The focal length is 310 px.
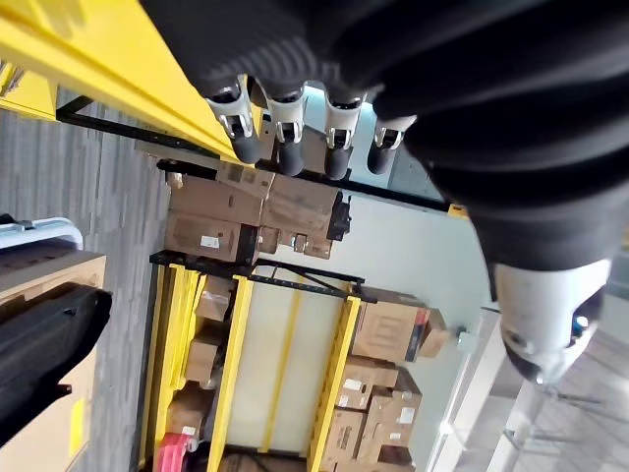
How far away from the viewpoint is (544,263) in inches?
3.13

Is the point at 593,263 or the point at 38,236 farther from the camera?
the point at 38,236

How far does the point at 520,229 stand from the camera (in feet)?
0.25

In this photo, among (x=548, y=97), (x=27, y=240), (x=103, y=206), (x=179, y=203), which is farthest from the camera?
(x=179, y=203)

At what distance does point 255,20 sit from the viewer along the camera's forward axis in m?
0.07

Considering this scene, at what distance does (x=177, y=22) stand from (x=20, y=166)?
46.67 inches

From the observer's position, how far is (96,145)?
1166mm

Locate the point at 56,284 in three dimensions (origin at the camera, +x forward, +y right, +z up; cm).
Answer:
(45.9, -39.6, -4.3)

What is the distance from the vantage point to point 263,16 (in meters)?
0.07

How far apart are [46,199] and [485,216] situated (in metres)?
1.33

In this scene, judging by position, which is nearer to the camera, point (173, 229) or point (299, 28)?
point (299, 28)

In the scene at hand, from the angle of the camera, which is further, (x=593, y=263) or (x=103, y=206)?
(x=103, y=206)

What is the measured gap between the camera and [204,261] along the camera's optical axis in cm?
184.6

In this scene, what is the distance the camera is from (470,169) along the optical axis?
7.0cm

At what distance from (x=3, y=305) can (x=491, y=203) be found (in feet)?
1.71

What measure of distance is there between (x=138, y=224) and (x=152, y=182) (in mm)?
237

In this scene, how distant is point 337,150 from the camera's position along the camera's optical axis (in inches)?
7.21

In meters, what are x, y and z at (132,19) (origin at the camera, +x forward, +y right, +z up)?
(0.169, -0.105, 0.131)

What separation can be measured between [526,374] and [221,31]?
0.16 metres

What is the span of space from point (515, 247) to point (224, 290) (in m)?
1.94

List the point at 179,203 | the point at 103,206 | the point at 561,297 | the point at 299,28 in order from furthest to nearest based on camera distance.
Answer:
the point at 179,203, the point at 103,206, the point at 561,297, the point at 299,28

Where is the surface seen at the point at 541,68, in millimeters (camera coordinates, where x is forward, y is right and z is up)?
(44, 31, 27)

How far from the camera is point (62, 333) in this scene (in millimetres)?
446
